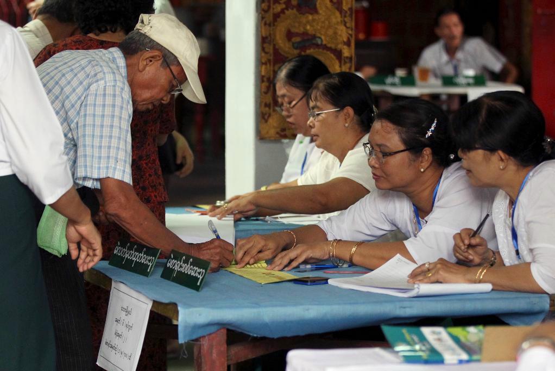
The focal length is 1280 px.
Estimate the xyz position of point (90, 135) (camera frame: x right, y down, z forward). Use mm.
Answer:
(-547, -145, 3756)

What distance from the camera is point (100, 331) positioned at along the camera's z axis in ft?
16.6

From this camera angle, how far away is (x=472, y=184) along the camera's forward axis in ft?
13.8

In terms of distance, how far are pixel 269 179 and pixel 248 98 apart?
1.92 feet

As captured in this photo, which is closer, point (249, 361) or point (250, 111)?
point (249, 361)

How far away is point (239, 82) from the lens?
823cm

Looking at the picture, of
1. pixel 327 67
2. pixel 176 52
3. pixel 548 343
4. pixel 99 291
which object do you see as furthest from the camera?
pixel 327 67

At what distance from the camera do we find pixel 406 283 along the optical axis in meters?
3.95

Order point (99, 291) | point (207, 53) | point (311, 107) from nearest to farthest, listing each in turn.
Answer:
point (99, 291)
point (311, 107)
point (207, 53)

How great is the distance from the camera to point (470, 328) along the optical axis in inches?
115

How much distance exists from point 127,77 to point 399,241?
3.73 feet

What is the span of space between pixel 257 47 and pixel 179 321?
16.2 ft

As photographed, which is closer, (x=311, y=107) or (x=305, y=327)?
(x=305, y=327)

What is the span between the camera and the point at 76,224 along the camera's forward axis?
365cm

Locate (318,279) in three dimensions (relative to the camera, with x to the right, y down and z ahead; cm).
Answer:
(13, 29, 401)

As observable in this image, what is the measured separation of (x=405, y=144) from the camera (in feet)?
15.3

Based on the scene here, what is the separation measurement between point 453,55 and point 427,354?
42.3 ft

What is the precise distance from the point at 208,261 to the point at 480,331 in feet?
3.52

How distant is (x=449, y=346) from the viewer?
2.78m

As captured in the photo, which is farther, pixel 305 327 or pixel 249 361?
pixel 249 361

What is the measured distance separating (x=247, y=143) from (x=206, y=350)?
4996 mm

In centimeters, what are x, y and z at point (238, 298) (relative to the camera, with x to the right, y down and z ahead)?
(-11, 31, 354)

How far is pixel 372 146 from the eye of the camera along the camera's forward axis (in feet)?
15.7
